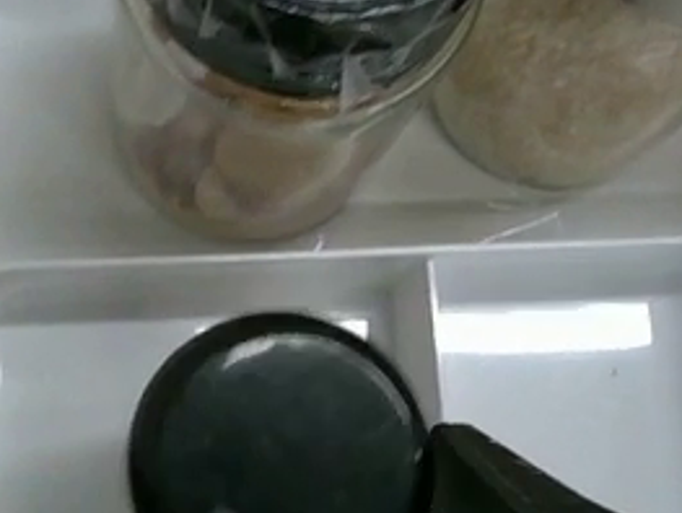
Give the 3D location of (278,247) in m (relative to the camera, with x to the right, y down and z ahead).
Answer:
(-0.015, -0.002, 0.246)

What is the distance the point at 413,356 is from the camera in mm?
231

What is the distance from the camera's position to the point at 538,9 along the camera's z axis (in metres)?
0.212

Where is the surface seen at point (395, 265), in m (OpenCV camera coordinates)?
(0.011, 0.002, 0.223)

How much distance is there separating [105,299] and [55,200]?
3.2 centimetres

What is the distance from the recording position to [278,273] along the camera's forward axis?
0.717 feet

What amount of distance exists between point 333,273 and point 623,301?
80 millimetres

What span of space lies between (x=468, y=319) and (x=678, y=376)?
5.4 centimetres

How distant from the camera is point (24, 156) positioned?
0.241 meters

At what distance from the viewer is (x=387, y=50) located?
156 mm

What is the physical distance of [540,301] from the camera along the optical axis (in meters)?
0.256

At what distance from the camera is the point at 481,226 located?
0.852ft

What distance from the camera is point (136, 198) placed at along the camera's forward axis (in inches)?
9.62

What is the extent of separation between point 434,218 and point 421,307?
40 millimetres

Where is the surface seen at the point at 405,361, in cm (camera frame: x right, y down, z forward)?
(1.5, 2.5, 23.7)

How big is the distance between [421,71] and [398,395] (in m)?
0.060

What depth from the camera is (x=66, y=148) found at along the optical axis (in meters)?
0.244

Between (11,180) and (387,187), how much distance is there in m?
0.092
